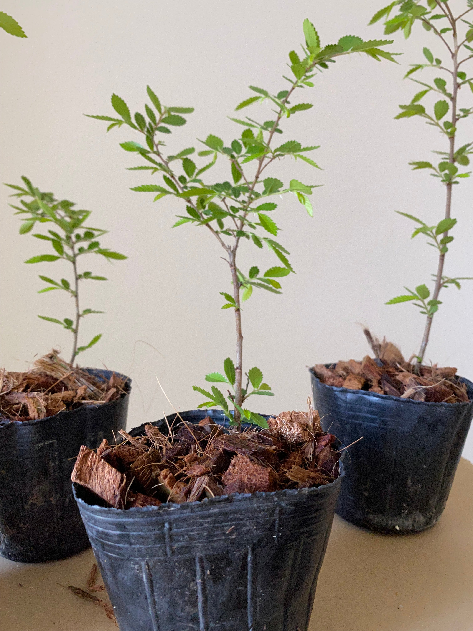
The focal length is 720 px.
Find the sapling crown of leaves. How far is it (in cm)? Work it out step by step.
Location: (242, 190)
Edges: (207, 404), (305, 19)
Size in the image = √((305 - 207)² + (404 - 19)²) = 397 px
Real size ≈ 14.6 cm
Distance = focal length · real size / size in the image = 720 · 14.6 / 397 = 26.5 cm
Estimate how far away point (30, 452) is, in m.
0.298
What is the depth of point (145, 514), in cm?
22.7
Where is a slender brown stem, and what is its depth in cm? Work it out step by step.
Location: (449, 189)
Edges: (419, 363), (447, 7)
Size in the image = √((447 - 419)² + (363 - 7)²) = 357 px
Real size ≈ 18.2 cm
Distance = focal length · real size / size in the image = 720 · 18.2 / 357 = 36.7 cm
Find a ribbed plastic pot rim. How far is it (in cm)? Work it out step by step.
Location: (216, 500)
Edges: (78, 502), (339, 483)
Size in the image = √((339 - 78)² + (502 - 483)²) = 262 px
Real size ≈ 8.4 cm
Distance = focal length · real size / size in the image = 720 · 8.4 / 262 = 23.1 cm
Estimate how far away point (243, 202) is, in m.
0.262
